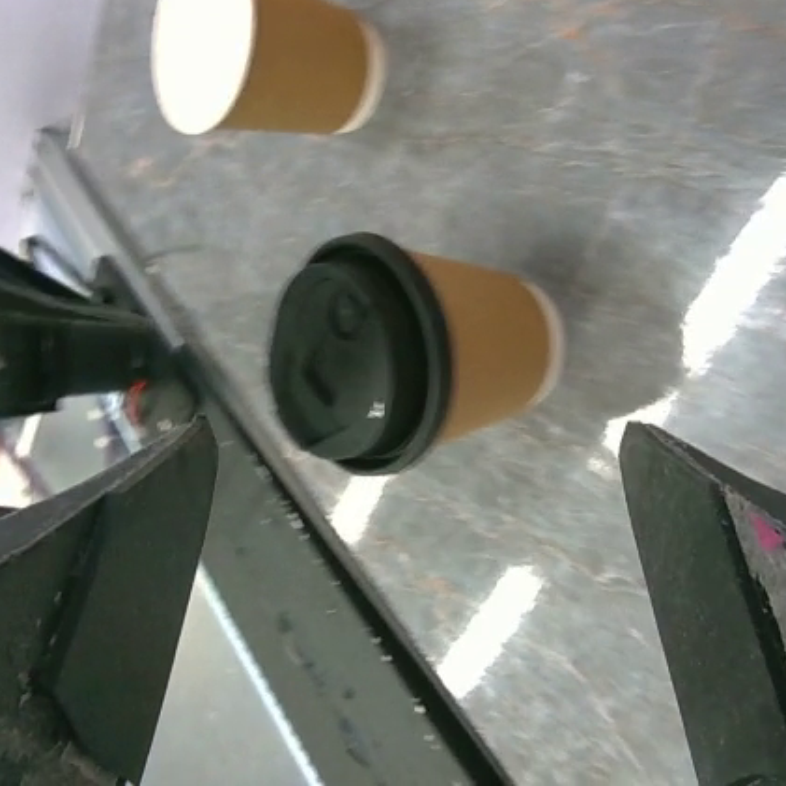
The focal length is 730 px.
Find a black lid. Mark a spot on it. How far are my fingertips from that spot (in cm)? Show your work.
Where the fingertips would meet: at (416, 441), depth ~ 14.9 cm
Black lid: at (361, 348), depth ~ 24.8 cm
Ahead = object depth - fingertip depth = 24.8 - 14.9 = 9.9 cm
Right of the fingertips ~ -2.0 cm
Down from the fingertips ~ -1.8 cm
Distance = sqrt(ahead**2 + right**2 + down**2) = sqrt(9.9**2 + (-2.0)**2 + (-1.8)**2) = 10.3 cm
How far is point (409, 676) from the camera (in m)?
0.40
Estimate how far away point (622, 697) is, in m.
0.30
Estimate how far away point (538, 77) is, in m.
0.32
